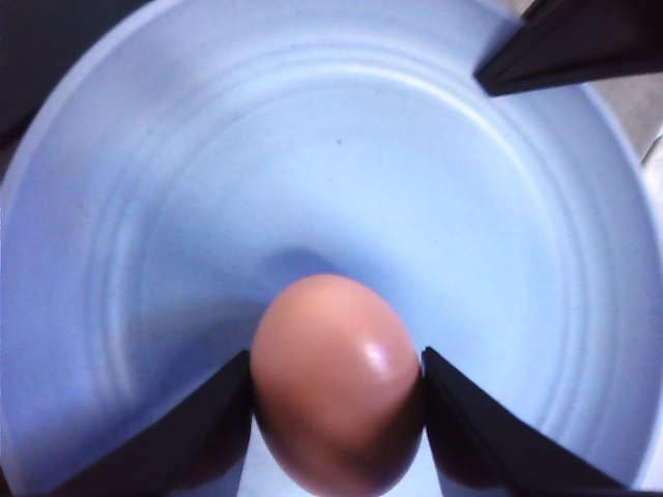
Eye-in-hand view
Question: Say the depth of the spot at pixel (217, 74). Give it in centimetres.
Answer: ~15.7 centimetres

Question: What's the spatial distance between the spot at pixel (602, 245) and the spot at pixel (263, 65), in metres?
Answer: ~0.142 metres

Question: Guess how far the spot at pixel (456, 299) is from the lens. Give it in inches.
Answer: ~6.7 inches

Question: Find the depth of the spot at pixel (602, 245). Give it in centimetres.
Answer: ~18.1 centimetres

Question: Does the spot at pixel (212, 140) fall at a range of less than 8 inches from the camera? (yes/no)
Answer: Yes

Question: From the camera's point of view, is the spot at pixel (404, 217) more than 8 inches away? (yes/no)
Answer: No

